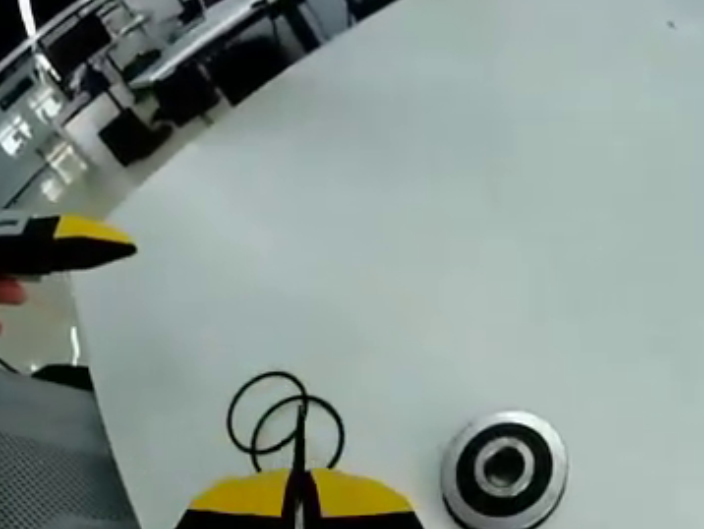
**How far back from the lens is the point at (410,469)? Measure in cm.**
14.1

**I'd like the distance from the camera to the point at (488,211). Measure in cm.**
21.5

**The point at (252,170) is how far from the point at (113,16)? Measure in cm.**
540.1

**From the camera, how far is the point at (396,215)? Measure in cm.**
24.2

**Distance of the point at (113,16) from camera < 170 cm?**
no

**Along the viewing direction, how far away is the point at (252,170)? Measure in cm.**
36.3

